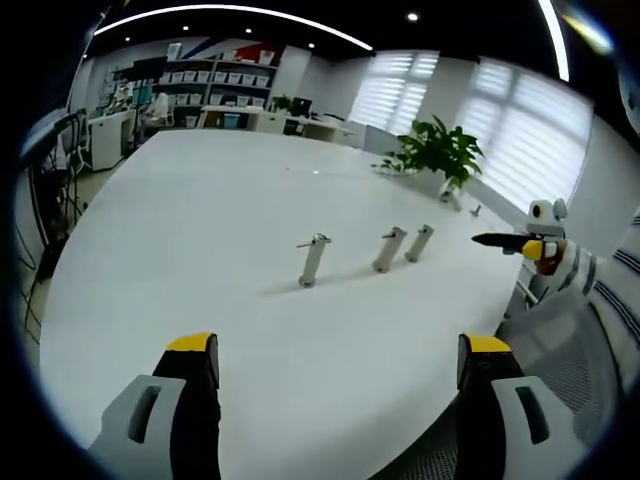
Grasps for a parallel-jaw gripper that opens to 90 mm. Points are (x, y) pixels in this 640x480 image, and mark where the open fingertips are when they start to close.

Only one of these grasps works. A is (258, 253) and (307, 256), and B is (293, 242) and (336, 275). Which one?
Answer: B

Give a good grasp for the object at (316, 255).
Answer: [[278, 262], [338, 258]]

